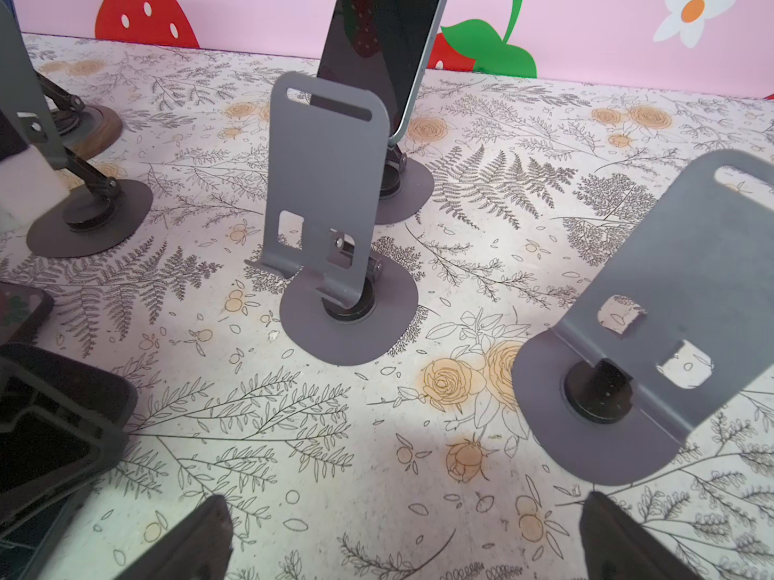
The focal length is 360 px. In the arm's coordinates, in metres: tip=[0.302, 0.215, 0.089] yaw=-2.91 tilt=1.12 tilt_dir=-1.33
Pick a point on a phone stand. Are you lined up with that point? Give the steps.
Phone stand: at (349, 302)
Going straight down, the gripper lands at: (405, 549)
Error right in the picture ≈ -0.024 m
Error up in the picture ≈ 0.088 m
Picture right, in the arm's axes = (cos(yaw), sin(yaw)) = (cos(-2.91), sin(-2.91)) = (-0.973, -0.230)
Picture up, in the arm's axes = (-sin(yaw), cos(yaw)) = (0.230, -0.973)
Move = error right * picture right + error up * picture up = -0.024 * (-0.973, -0.230) + 0.088 * (0.230, -0.973) = (0.044, -0.080) m
Target = tip + move = (0.302, 0.215) + (0.044, -0.080) = (0.346, 0.135) m
Length of the move = sqrt(0.044^2 + (-0.080)^2) = 0.091 m
Lined up (within 0.02 m)? 0.091 >= 0.02, so no
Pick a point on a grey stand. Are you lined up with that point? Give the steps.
Grey stand: at (737, 280)
Going straight down, the gripper lands at: (405, 549)
Error right in the picture ≈ 0.113 m
Error up in the picture ≈ 0.062 m
Picture right, in the arm's axes = (cos(yaw), sin(yaw)) = (cos(-2.91), sin(-2.91)) = (-0.973, -0.230)
Picture up, in the arm's axes = (-sin(yaw), cos(yaw)) = (0.230, -0.973)
Move = error right * picture right + error up * picture up = 0.113 * (-0.973, -0.230) + 0.062 * (0.230, -0.973) = (-0.096, -0.086) m
Target = tip + move = (0.302, 0.215) + (-0.096, -0.086) = (0.206, 0.129) m
Length of the move = sqrt((-0.096)^2 + (-0.086)^2) = 0.129 m
Lined up (within 0.02 m)? 0.129 >= 0.02, so no
